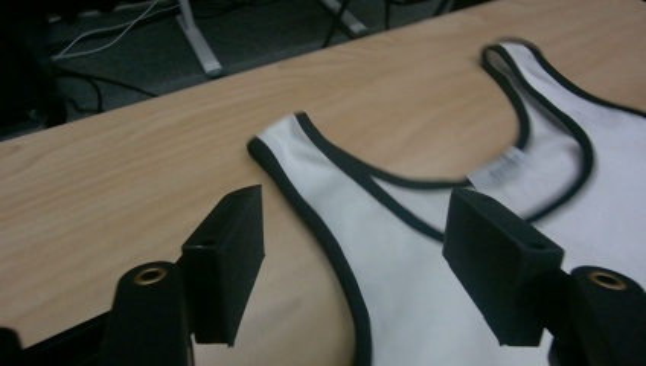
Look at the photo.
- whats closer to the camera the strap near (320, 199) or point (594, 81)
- The strap near (320, 199)
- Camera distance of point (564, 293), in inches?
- 2.6 in
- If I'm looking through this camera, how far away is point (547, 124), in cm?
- 27.0 cm
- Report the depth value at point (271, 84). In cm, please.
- 28.2 cm
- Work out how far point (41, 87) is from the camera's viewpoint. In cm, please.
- 112.0 cm
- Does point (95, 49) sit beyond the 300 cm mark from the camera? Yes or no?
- No
